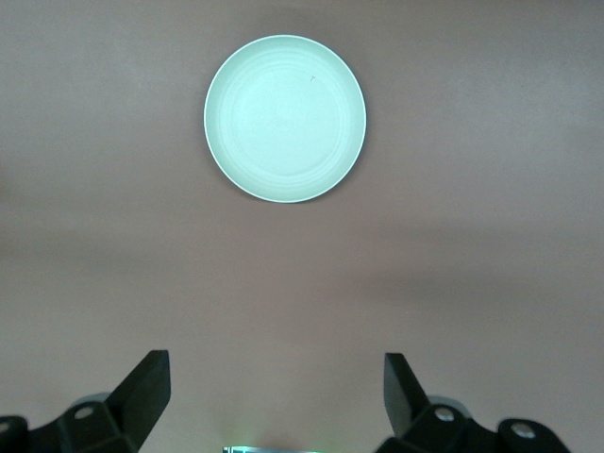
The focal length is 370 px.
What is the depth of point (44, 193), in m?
0.56
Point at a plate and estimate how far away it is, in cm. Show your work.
Position in the image: (286, 117)
Endpoints: (285, 35), (285, 202)
Apparent size = 202 - 35 = 167 px
True size ≈ 22.9 cm
Distance from the camera = focal length · true size / apparent size = 370 · 22.9 / 167 = 50.7 cm
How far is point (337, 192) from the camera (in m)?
0.56
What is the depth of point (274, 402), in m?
0.65
